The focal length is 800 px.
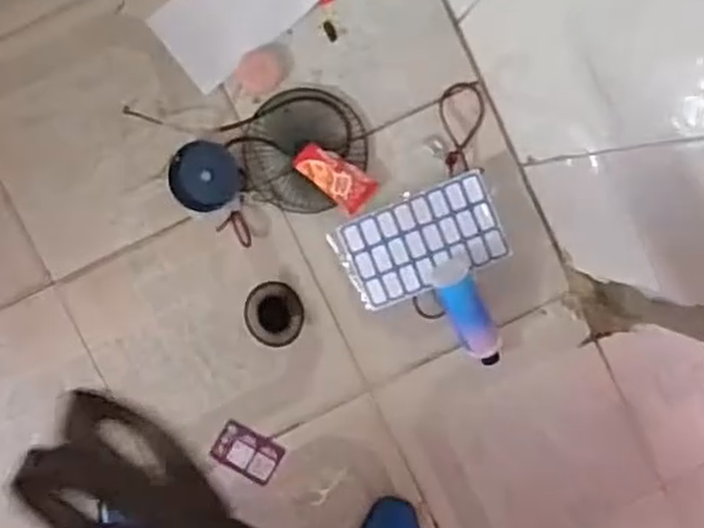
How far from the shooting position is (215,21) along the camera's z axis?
965 mm

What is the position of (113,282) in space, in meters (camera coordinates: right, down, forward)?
(-0.303, 0.023, 1.008)

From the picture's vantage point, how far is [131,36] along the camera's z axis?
0.975 metres

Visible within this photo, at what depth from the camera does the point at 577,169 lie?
3.154 feet

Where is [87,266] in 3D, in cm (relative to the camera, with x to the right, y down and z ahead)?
(-33.6, 0.3, 100.8)

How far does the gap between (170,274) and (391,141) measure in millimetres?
326

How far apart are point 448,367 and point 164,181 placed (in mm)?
432

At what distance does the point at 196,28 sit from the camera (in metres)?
0.967

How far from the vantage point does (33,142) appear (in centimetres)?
98.7

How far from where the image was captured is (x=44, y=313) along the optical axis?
3.326ft

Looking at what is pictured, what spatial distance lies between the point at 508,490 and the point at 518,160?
43.0 cm

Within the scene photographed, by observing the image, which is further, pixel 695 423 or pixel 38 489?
pixel 695 423

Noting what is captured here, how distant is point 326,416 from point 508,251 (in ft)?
1.036

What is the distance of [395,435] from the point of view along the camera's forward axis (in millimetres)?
1045

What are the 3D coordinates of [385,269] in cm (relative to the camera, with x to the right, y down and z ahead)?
(4.3, 0.7, 101.6)

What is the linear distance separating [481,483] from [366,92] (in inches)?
20.84

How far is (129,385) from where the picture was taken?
1.008m

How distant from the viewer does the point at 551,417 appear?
105.7 cm

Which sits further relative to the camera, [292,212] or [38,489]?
[292,212]

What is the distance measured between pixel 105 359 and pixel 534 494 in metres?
0.585
